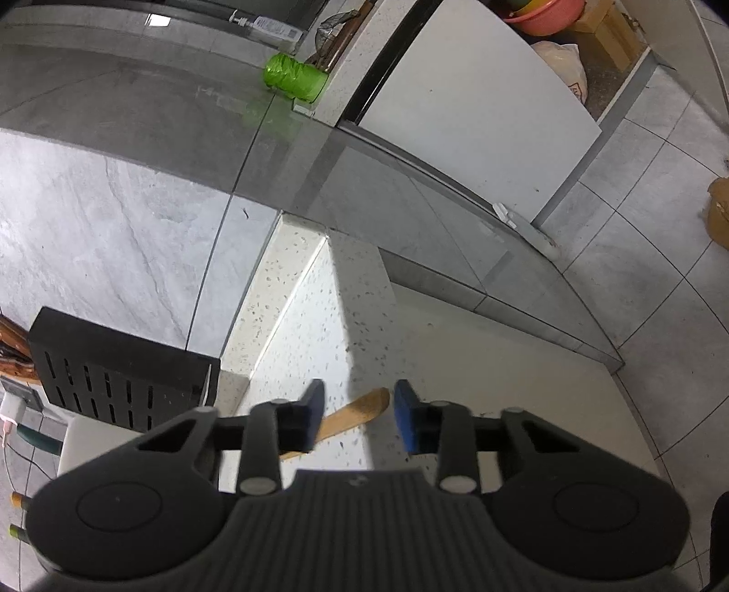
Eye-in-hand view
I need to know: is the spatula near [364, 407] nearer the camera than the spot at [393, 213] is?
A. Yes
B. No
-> A
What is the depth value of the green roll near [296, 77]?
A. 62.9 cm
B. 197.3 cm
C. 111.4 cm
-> A
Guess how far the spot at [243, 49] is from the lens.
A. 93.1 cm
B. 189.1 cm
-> A
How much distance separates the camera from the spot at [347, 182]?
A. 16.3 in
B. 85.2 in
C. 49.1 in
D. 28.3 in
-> A
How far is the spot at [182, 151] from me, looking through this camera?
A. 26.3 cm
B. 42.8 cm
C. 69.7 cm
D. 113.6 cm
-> A
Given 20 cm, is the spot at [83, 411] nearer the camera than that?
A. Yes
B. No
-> B
